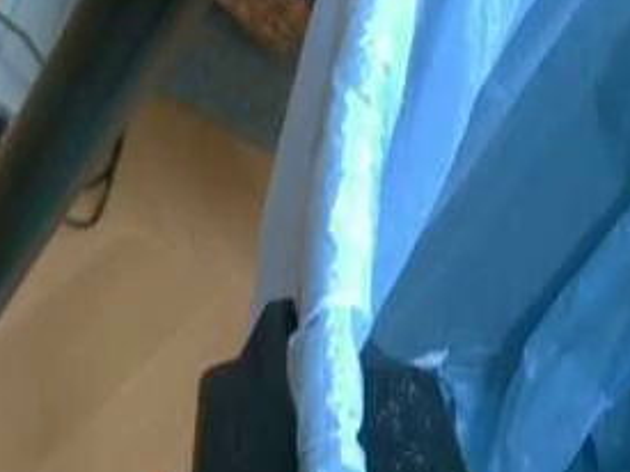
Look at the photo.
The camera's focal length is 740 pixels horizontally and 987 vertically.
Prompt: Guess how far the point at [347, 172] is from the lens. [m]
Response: Approx. 0.120 meters

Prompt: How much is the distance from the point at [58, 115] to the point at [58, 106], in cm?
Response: Approx. 0.4 centimeters

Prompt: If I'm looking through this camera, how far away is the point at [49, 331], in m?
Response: Approx. 0.914 meters

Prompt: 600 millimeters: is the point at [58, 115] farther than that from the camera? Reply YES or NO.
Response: NO

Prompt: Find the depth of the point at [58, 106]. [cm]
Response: Approx. 36.1 centimeters

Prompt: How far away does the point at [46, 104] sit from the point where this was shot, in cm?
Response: Approx. 36.4 centimeters

